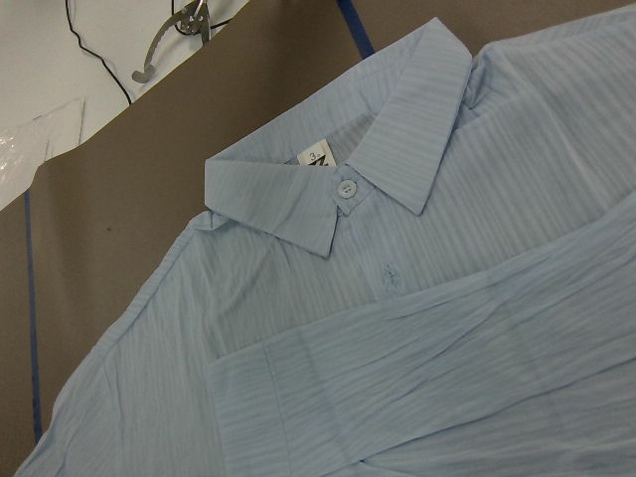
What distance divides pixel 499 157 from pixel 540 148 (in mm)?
21

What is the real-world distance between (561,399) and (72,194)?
0.460m

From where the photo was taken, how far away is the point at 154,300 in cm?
37.5

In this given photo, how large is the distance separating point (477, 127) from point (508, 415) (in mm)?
159

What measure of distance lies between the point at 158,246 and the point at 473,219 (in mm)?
256

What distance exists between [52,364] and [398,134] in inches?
14.48

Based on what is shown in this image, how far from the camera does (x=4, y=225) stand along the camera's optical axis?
0.521 m

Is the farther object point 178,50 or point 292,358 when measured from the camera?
point 178,50

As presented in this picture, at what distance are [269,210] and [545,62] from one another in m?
0.198

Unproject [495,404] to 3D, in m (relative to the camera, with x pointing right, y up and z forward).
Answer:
(0.089, -0.085, 0.233)

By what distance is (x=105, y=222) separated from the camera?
0.430 m

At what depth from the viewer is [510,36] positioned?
280mm

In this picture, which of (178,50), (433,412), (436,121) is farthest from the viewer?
(178,50)

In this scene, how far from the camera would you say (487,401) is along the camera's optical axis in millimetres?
235

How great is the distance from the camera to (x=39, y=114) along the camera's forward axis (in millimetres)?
756

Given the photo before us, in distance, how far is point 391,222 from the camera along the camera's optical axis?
11.33 inches

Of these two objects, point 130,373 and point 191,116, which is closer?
point 130,373

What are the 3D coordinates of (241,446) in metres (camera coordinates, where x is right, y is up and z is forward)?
(-0.050, -0.137, 0.300)

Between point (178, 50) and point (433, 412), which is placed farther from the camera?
point (178, 50)

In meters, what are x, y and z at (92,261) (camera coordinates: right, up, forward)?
(-0.210, -0.023, 0.426)

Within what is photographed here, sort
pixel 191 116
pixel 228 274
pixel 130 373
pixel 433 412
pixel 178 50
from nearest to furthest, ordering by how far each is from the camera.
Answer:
pixel 433 412
pixel 228 274
pixel 130 373
pixel 191 116
pixel 178 50

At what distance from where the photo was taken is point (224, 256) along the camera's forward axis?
1.146ft

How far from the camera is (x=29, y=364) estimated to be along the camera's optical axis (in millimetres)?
435
